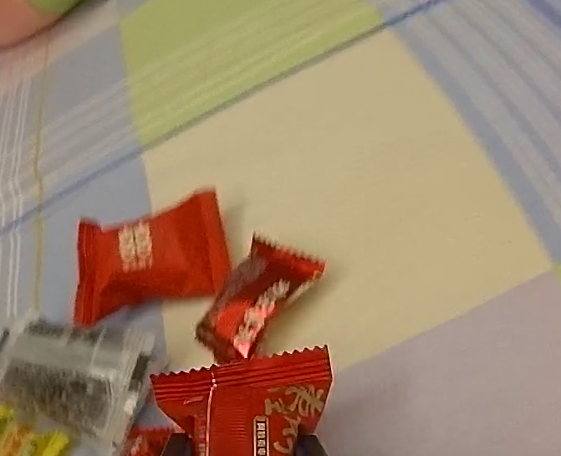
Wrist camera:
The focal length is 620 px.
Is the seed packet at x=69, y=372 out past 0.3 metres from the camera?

Nope

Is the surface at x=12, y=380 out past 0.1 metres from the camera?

Yep

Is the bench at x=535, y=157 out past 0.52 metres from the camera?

Nope

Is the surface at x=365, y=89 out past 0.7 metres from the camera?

Nope

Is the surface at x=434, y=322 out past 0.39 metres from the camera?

Nope

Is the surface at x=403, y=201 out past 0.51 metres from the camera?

Nope

